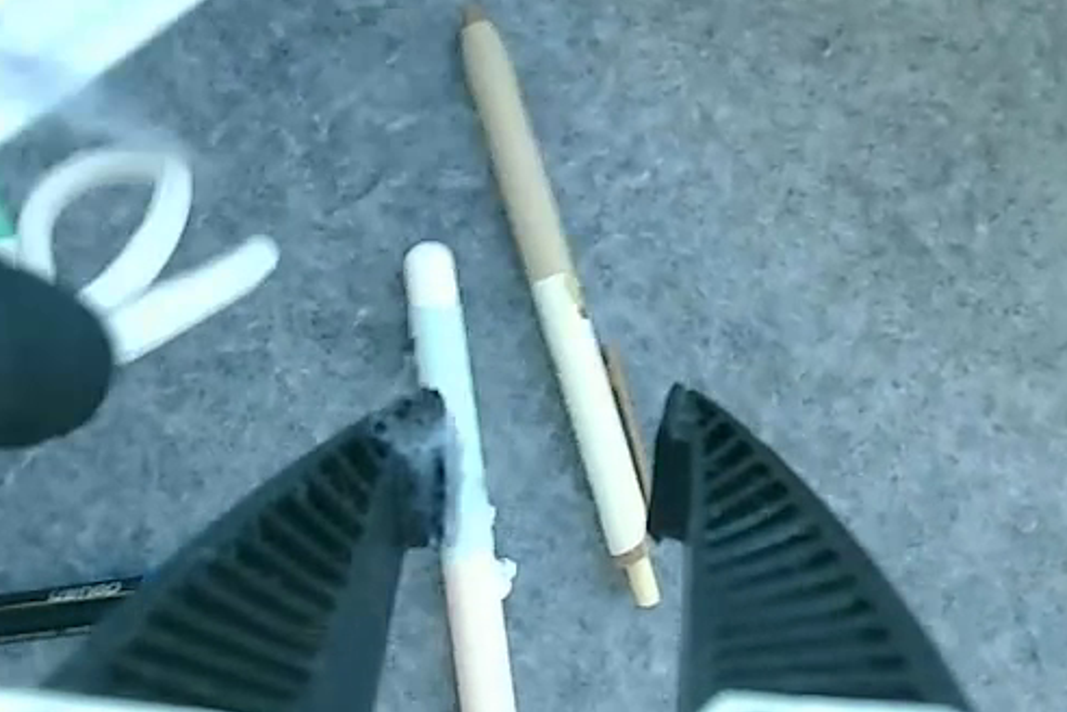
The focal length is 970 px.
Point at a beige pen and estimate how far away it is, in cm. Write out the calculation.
Location: (545, 276)
Edge pixels: (479, 17), (656, 605)
Size in pixels = sqrt((656 - 479)**2 + (605 - 17)**2) = 614 px
Physical size ~ 14.2 cm
Depth = focal length * physical size / size in pixels = 970 * 14.2 / 614 = 22.4 cm
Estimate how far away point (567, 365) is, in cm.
22.5
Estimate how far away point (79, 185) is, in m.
0.224
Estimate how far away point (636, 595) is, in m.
0.222
